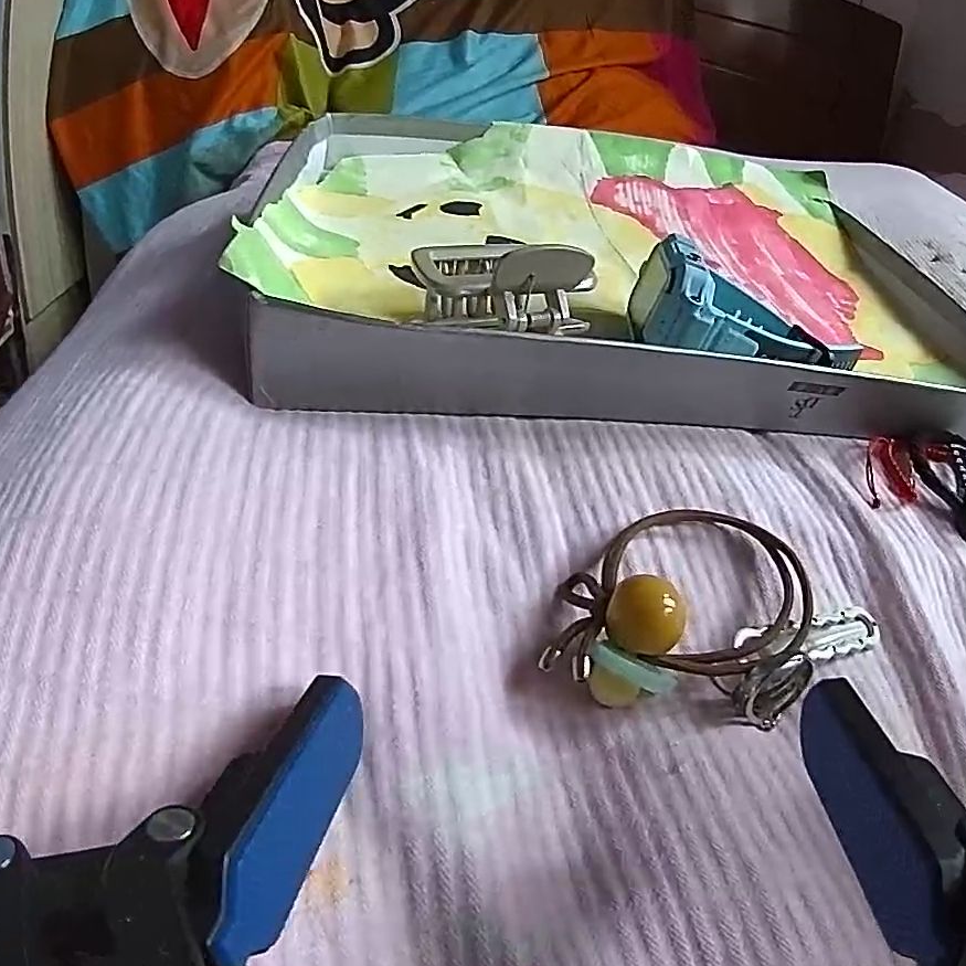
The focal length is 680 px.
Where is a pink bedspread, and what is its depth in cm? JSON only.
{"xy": [571, 937], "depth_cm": 10.0}
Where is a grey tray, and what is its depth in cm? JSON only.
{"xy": [314, 359], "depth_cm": 17.2}
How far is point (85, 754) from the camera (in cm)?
8.6
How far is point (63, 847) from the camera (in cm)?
7.3
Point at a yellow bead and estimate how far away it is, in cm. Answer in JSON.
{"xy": [645, 614], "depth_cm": 14.2}
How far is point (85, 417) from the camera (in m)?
0.140
